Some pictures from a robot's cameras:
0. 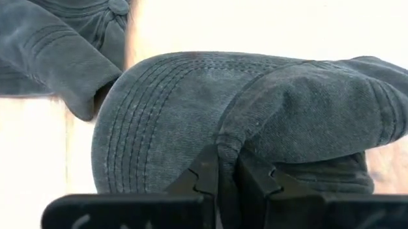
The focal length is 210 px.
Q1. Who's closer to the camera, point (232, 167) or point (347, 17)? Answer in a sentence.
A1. Comparing point (232, 167) with point (347, 17), the nearer to the camera is point (232, 167).

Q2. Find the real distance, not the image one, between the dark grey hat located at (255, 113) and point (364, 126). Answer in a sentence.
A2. The distance from the dark grey hat located at (255, 113) to point (364, 126) is 5.6 centimeters.

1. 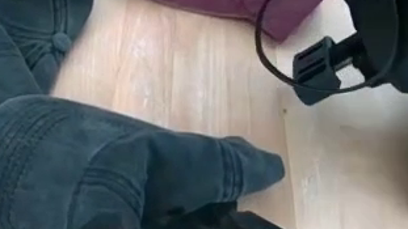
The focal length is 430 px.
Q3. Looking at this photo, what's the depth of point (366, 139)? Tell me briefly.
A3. The range from the camera to point (366, 139) is 36.6 centimeters.

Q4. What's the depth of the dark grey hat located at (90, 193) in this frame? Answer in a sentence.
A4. The dark grey hat located at (90, 193) has a depth from the camera of 23.0 centimeters.

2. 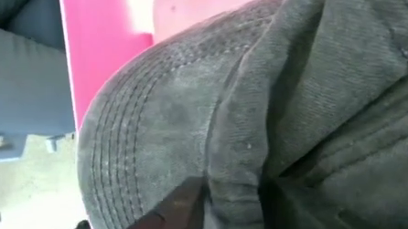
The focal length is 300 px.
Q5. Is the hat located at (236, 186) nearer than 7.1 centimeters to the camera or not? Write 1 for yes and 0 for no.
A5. 0

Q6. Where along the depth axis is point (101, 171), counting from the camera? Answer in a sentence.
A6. From where the picture was taken, point (101, 171) is about 12.1 centimeters away.

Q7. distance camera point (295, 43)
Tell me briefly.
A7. The distance from the camera to point (295, 43) is 9.2 centimeters.

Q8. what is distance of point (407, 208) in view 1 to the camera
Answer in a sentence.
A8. Measured from the camera, point (407, 208) in view 1 is 33.5 centimeters away.

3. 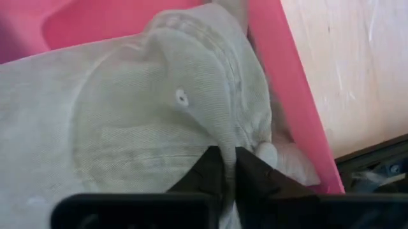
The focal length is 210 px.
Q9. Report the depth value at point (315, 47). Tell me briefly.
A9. Looking through the camera, point (315, 47) is about 19.0 centimeters away.

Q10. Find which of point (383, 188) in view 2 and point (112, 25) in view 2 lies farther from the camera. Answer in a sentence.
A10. Of point (383, 188) in view 2 and point (112, 25) in view 2, the more remote from the camera is point (112, 25) in view 2.

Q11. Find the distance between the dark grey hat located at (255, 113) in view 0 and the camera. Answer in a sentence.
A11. The dark grey hat located at (255, 113) in view 0 is at a depth of 9.9 centimeters.

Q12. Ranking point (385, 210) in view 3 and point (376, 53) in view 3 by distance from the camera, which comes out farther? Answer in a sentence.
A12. For point (385, 210) in view 3 versus point (376, 53) in view 3, the deeper object is point (376, 53) in view 3.

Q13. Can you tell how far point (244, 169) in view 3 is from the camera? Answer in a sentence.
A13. From the look of it, point (244, 169) in view 3 is 7.9 centimeters from the camera.

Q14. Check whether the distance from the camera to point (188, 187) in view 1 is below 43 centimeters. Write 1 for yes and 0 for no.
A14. 1

